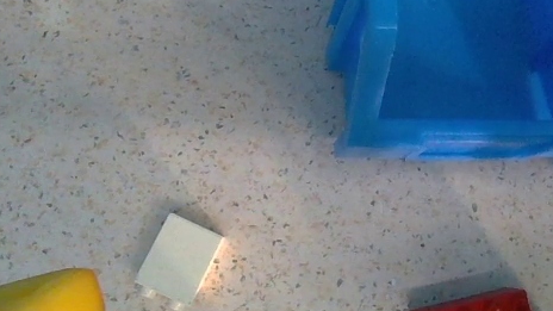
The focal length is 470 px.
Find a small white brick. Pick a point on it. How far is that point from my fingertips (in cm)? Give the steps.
Where the fingertips would meet: at (329, 297), depth ≈ 9.3 cm
Small white brick: at (173, 271), depth ≈ 23.6 cm
Forward = object depth - fingertip depth = 23.6 - 9.3 = 14.3 cm
Right of the fingertips ≈ -7.8 cm
Down from the fingertips ≈ 3.9 cm
Distance = √(forward² + right² + down²) = √(14.3² + (-7.8)² + 3.9²) = 16.7 cm
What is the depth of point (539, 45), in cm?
30.7
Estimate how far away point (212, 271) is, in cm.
25.2
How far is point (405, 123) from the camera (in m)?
0.23
